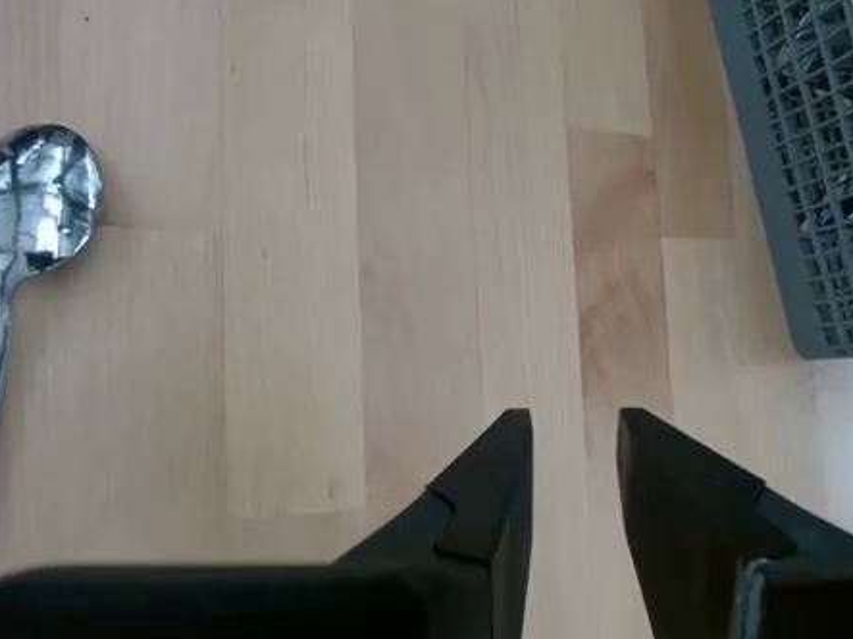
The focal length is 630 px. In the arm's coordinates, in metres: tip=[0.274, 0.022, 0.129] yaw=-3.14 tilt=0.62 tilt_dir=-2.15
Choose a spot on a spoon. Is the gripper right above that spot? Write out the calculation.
Spoon: at (20, 195)
Where the gripper would land: (411, 440)
Gap right in the image ~ -0.127 m
Gap up in the image ~ 0.074 m
Image right, in the arm's axes = (cos(yaw), sin(yaw)) = (cos(-3.14), sin(-3.14)) = (-1.000, -0.002)
Image up, in the arm's axes = (-sin(yaw), cos(yaw)) = (0.002, -1.000)
Move = gap right * image right + gap up * image up = -0.127 * (-1.000, -0.002) + 0.074 * (0.002, -1.000) = (0.127, -0.074) m
New position = tip + move = (0.274, 0.022) + (0.127, -0.074) = (0.401, -0.052) m
Distance to move = sqrt(0.127**2 + (-0.074)**2) = 0.147 m
Lined up (within 0.02 m)? 0.147 >= 0.02, so no
